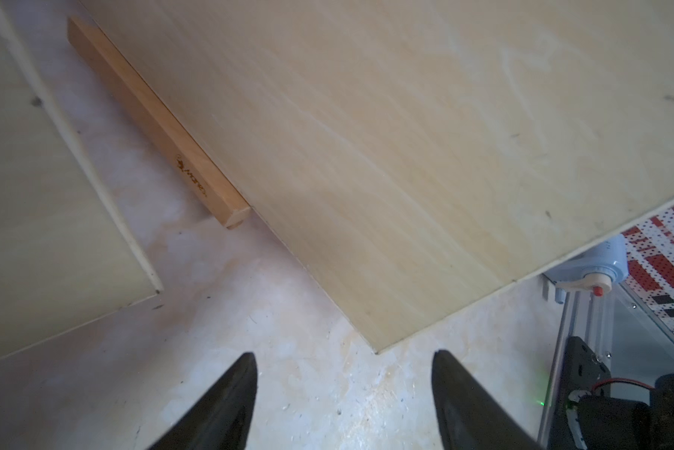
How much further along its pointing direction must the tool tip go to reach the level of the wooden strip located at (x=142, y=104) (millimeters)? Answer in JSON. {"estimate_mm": 159}
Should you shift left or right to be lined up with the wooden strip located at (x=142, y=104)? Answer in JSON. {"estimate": "left"}
